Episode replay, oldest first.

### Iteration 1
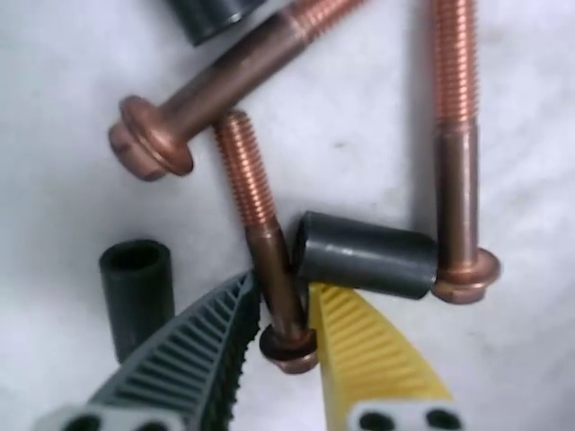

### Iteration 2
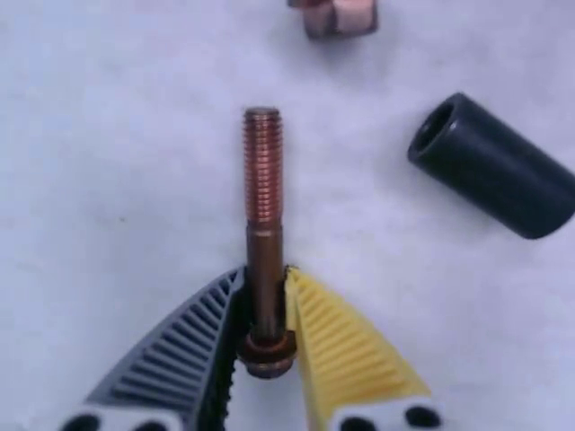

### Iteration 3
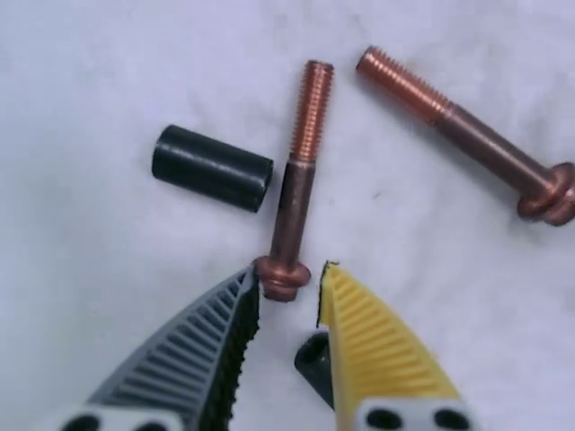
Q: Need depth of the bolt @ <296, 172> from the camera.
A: approx. 12.5 centimeters
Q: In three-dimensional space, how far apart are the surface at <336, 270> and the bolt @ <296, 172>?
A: approx. 3.3 centimeters
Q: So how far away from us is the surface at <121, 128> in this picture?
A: approx. 13.7 centimeters
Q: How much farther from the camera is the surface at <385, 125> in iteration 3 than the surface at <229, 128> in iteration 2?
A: 2.7 centimeters
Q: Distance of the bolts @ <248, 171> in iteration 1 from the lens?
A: approx. 9.7 centimeters
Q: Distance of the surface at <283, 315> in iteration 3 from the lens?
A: approx. 15.6 centimeters
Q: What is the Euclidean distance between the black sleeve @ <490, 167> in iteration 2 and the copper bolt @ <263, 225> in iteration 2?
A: approx. 5.3 centimeters
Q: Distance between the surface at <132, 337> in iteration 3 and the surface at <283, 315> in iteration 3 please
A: approx. 6.3 centimeters
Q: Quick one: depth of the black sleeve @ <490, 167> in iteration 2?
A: approx. 8.5 centimeters
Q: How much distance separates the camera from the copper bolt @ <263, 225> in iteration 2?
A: approx. 10.2 centimeters
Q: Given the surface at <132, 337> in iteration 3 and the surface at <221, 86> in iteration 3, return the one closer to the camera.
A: the surface at <221, 86> in iteration 3
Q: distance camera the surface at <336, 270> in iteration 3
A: approx. 12.8 centimeters
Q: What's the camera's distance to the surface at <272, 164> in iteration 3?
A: approx. 12.8 centimeters
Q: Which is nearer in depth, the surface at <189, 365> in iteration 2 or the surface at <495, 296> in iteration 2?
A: the surface at <189, 365> in iteration 2
